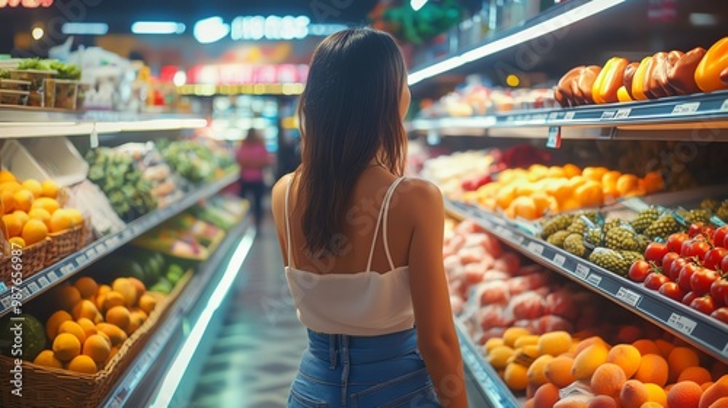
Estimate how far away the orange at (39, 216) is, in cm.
307.2
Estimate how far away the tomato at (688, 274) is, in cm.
203.5
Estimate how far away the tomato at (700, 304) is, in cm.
188.9
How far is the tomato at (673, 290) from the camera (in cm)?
205.5
